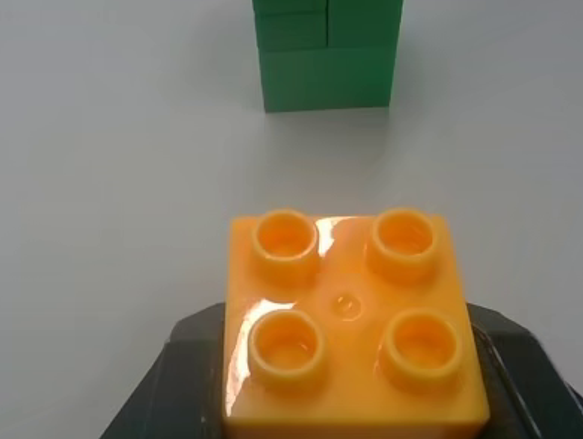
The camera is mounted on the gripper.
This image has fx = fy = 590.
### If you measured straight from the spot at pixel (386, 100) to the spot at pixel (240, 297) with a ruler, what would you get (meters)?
~0.079 m

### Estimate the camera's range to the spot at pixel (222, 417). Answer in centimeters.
Looks like 6.8 cm.

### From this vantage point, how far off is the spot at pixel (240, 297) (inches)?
3.1 in, roughly.

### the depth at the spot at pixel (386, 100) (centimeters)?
Depth: 14.2 cm.

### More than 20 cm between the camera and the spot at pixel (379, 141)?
no

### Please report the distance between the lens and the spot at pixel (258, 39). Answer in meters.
Maybe 0.130 m.

